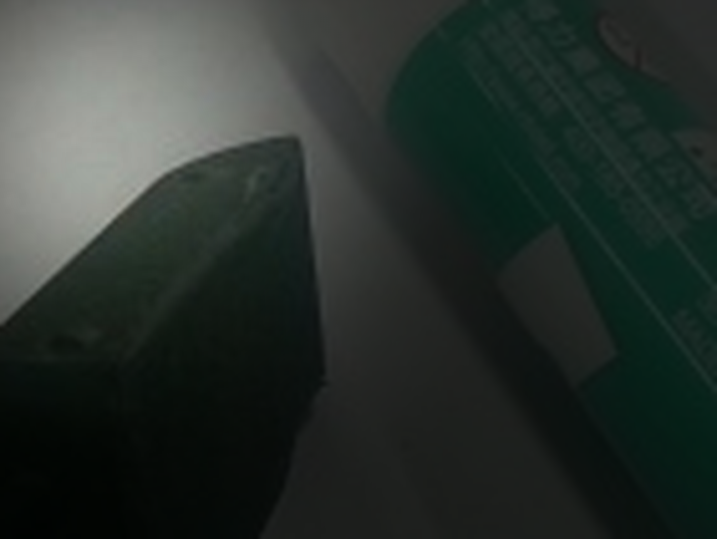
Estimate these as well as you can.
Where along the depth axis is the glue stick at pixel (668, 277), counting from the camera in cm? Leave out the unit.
8.5
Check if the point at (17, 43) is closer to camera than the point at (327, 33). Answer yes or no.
No
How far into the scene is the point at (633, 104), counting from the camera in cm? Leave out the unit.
9.2
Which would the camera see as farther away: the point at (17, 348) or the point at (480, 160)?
point at (480, 160)
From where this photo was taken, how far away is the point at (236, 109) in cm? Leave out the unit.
13.2
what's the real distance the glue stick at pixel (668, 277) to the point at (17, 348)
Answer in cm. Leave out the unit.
4.6
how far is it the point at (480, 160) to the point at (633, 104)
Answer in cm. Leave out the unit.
1.4
